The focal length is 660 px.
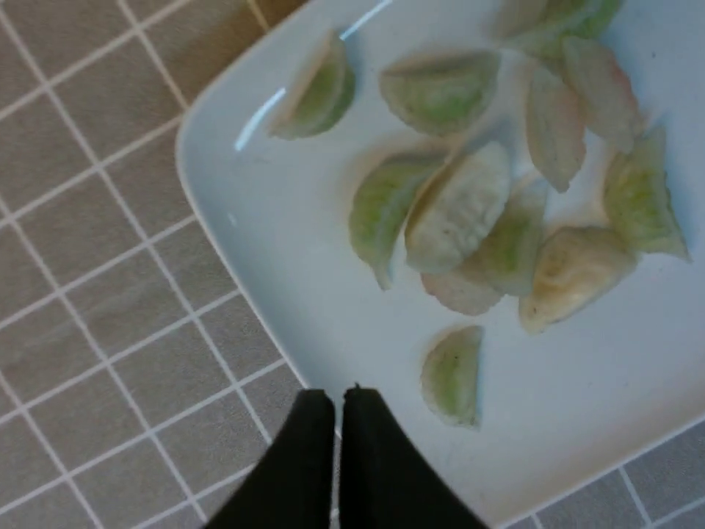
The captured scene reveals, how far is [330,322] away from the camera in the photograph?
299 millimetres

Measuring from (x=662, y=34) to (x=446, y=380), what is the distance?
0.558ft

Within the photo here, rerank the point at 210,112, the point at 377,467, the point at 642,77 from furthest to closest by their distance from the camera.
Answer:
1. the point at 642,77
2. the point at 210,112
3. the point at 377,467

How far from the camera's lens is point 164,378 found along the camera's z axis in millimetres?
307

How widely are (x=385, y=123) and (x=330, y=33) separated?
0.04 m

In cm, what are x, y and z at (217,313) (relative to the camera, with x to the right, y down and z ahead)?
(-6.2, 2.3, 30.3)

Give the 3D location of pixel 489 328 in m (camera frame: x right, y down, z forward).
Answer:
(0.062, 0.029, 0.303)

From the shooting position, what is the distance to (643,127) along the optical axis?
288 millimetres

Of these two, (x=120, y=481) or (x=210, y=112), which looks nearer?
(x=210, y=112)

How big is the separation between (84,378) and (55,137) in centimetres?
11.1

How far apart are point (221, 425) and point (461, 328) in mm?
122

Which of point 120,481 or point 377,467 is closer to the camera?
point 377,467

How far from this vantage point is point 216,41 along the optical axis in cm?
28.0

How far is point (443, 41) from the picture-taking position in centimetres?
27.8

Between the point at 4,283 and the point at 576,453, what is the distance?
27.4 centimetres

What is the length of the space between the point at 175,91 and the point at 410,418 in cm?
18.0

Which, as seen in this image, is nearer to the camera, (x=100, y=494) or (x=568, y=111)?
(x=568, y=111)

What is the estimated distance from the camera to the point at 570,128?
0.27m

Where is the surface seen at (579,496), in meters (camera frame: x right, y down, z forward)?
(0.110, 0.113, 0.327)

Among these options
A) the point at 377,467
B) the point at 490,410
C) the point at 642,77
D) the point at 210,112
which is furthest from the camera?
the point at 490,410

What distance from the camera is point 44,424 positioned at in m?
0.31

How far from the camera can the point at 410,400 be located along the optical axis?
308mm

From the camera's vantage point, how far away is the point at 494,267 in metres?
0.28
